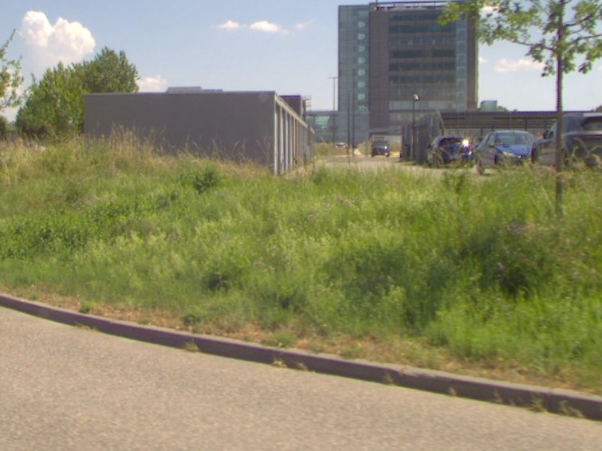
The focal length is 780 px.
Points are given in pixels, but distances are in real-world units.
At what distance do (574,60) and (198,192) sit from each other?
6565 mm

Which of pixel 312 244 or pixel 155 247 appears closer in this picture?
pixel 312 244

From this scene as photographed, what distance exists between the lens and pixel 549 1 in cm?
758

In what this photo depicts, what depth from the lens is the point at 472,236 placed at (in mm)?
8327

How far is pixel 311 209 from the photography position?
10.3m

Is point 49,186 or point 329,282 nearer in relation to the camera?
point 329,282

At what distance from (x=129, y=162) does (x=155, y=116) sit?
4.46 m

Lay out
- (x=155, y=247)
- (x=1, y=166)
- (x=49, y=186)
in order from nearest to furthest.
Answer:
(x=155, y=247), (x=49, y=186), (x=1, y=166)

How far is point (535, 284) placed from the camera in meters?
7.05

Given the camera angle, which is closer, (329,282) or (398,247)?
(329,282)

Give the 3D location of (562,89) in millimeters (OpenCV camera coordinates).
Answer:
(2564, -1315, 8113)

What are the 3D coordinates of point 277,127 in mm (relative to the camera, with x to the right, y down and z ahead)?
(-775, -2933, 24196)

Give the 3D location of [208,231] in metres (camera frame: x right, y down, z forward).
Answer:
(-1.24, 0.07, 10.35)

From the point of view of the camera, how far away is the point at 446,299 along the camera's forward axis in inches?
278

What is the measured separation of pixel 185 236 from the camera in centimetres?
1033

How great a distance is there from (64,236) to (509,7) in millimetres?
6725

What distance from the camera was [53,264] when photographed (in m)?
9.78

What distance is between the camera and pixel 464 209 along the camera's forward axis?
9.60 metres

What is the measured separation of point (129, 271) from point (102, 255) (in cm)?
98

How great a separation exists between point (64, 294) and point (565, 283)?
515cm

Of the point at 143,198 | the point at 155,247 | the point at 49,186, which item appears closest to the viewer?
the point at 155,247

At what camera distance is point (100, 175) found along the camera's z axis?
1621 centimetres

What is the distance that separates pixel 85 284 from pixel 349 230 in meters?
3.20
